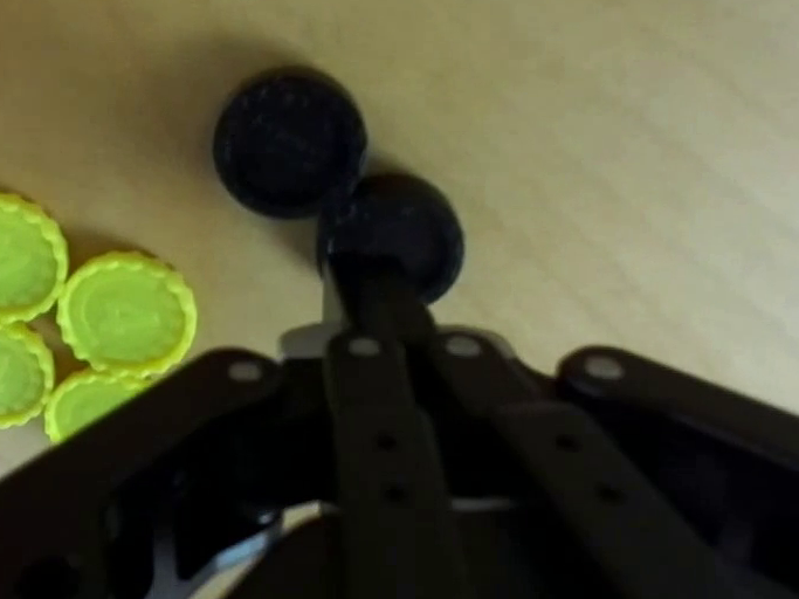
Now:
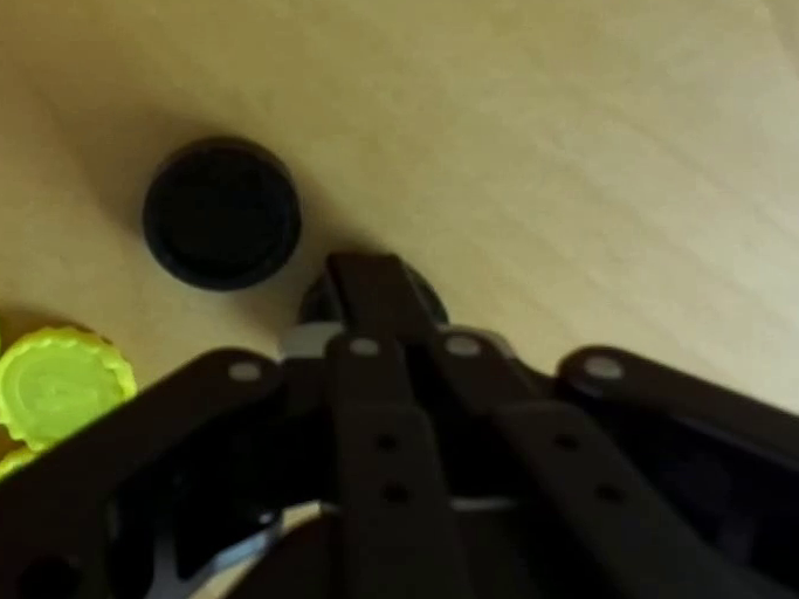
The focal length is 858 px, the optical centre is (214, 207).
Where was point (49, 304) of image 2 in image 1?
[117, 227]
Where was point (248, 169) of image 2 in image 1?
[317, 99]
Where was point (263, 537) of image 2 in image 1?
on the gripper
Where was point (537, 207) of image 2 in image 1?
[600, 146]
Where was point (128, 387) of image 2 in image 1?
[188, 311]
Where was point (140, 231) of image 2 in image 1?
[210, 156]
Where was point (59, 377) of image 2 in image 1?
[123, 300]
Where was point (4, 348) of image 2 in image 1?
[72, 269]
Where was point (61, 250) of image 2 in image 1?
[130, 175]
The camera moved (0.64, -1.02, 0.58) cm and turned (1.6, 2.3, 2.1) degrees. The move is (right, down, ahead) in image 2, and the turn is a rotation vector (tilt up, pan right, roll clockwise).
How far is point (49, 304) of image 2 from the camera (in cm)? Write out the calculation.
Match in image 1: (117, 227)
Lens distortion: small
With the camera's turn undone = (117, 227) rotated by (-1.6, -2.3, -2.1) degrees = (83, 255)
Disparity in y = 255 - 304 = -49 px
Pixels from centre = 255 - 207 = 48 px
Depth = (focal length * move down - pixels from centre * move ahead) / disparity = (858 * (-1.02) - 48 * 0.58) / (-49) = (-875.16 - 27.84) / (-49) = -903 / (-49) = 18.4 cm
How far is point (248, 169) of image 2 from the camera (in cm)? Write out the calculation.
Match in image 1: (317, 99)
Lens distortion: small
With the camera's turn undone = (317, 99) rotated by (-1.6, -2.3, -2.1) degrees = (278, 121)
Disparity in y = 121 - 169 = -48 px
Pixels from centre = 121 - 207 = -86 px
Depth = (focal length * move down - pixels from centre * move ahead) / disparity = (858 * (-1.02) - (-86) * 0.58) / (-48) = (-875.16 - (-49.88)) / (-48) = -825.28 / (-48) = 17.2 cm
